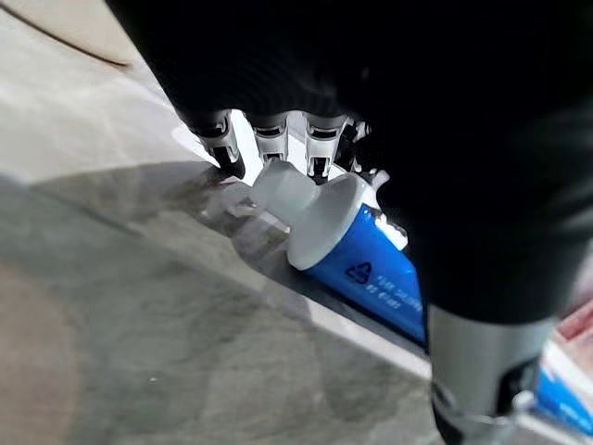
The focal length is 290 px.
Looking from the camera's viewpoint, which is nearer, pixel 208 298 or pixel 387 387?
pixel 208 298

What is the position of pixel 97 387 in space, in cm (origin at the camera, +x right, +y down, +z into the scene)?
(-8.1, 5.8, 11.5)

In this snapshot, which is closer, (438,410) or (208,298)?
(438,410)

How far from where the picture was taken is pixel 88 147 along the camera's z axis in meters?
0.11

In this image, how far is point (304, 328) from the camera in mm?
125

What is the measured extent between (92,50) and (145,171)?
0.13 m

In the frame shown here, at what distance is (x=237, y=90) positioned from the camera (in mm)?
82

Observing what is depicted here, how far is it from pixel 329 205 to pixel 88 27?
188 millimetres

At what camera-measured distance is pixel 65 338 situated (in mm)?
102

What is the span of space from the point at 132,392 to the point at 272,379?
0.200ft

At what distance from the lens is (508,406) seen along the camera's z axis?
0.07 meters

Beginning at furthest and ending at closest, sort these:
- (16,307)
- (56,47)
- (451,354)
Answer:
(56,47) > (16,307) > (451,354)

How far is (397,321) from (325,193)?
0.08 meters

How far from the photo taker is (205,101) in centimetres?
8.9

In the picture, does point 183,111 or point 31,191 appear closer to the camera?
point 31,191

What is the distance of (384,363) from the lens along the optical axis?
0.15 m

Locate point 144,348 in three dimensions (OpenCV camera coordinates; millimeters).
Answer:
(-61, 41, 112)

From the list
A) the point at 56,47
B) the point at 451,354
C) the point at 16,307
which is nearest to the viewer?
the point at 451,354

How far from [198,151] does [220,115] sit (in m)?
0.06

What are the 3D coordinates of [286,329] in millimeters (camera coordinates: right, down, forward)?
(-7, 38, 124)

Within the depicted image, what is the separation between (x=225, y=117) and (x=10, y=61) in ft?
0.32

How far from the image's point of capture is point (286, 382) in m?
0.15

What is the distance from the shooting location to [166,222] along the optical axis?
103 mm
